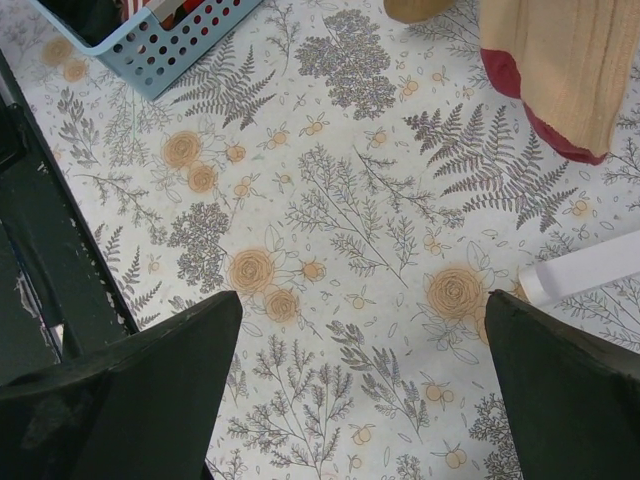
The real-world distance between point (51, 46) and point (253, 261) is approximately 14.4 in.
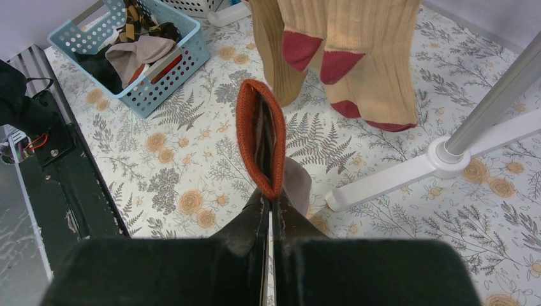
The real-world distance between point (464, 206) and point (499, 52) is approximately 11.9 in.
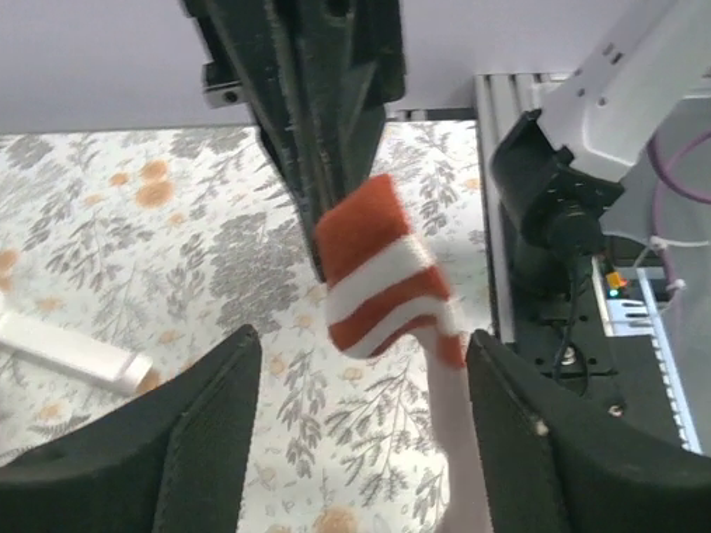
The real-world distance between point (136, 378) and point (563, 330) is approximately 13.4 in.
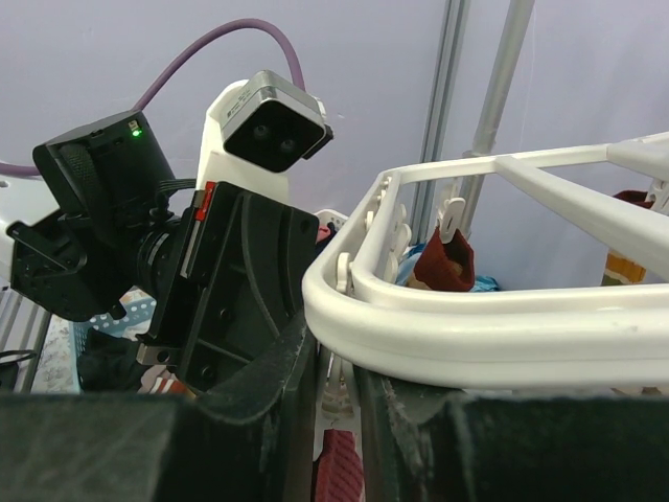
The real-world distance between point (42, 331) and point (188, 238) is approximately 25.1 in.
